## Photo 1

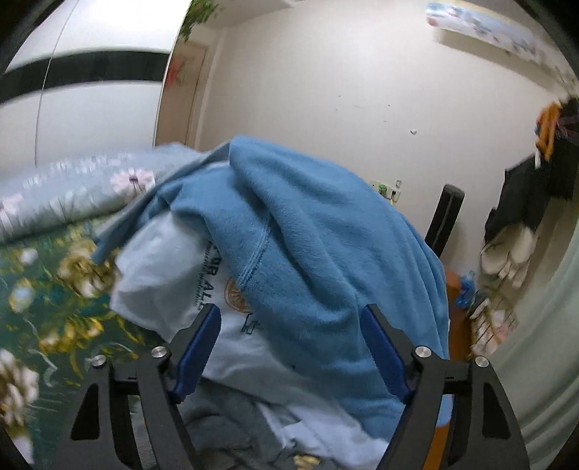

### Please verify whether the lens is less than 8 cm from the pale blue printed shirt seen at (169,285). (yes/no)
No

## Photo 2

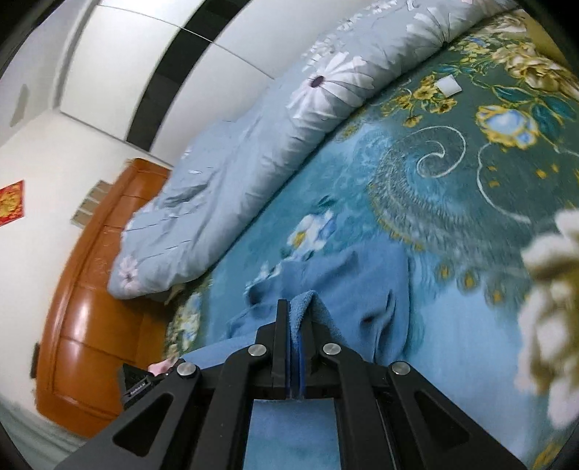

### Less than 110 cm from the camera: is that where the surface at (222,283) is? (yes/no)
Yes

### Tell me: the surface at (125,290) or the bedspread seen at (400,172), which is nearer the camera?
The bedspread seen at (400,172)

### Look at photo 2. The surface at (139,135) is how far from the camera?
142.0 cm

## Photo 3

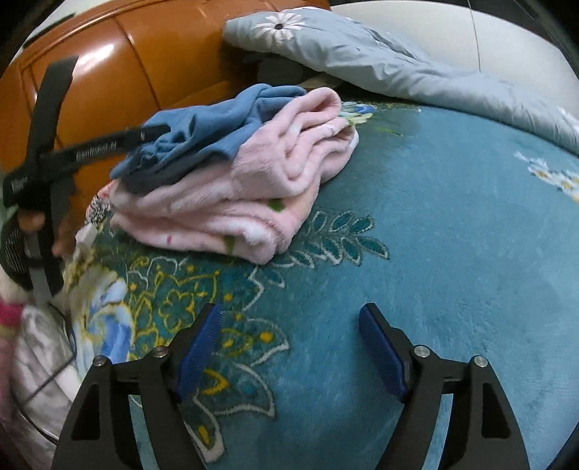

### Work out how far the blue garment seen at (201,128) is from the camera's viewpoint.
13.7 cm

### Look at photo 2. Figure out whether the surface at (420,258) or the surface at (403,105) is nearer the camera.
The surface at (420,258)

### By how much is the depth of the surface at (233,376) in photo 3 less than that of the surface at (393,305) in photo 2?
4.7 cm

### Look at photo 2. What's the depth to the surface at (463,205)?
15.9 cm

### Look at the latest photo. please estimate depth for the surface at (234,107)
15.8 cm

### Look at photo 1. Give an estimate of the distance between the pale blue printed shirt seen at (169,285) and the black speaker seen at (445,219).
115.0 cm

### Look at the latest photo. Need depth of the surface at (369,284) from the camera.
14.6 cm

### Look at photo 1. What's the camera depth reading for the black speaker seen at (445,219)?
90.6 cm

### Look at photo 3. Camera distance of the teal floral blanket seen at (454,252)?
14.4 cm

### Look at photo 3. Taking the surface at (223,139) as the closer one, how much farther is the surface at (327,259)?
2.8 cm

